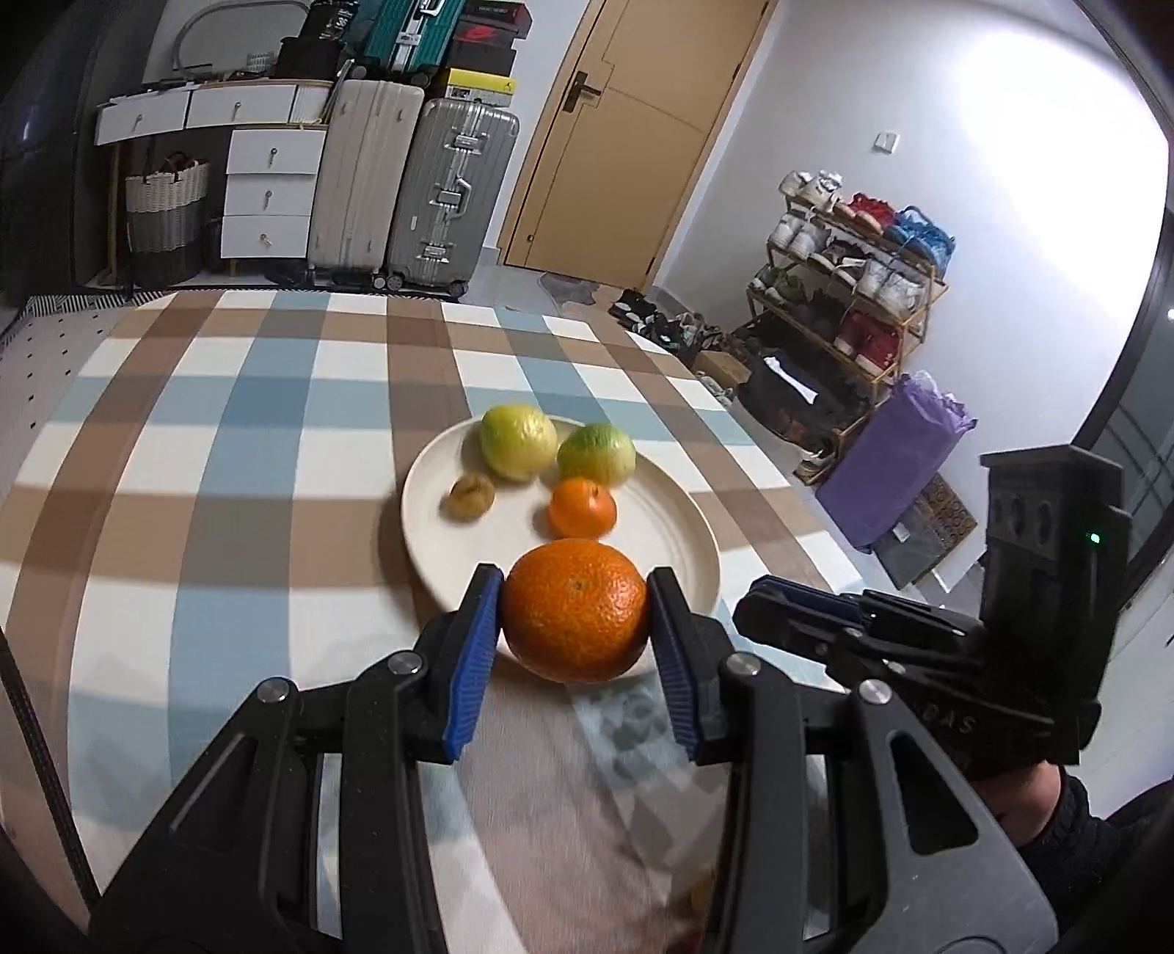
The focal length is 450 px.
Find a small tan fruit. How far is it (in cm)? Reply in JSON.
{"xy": [470, 494], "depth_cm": 25.1}
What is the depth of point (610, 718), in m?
0.200
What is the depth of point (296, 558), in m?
0.203
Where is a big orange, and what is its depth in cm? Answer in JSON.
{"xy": [572, 597], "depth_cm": 10.7}
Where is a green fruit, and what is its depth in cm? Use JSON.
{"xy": [519, 439], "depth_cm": 27.4}
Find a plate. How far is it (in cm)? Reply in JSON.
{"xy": [662, 528], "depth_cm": 31.6}
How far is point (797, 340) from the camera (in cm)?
156.7
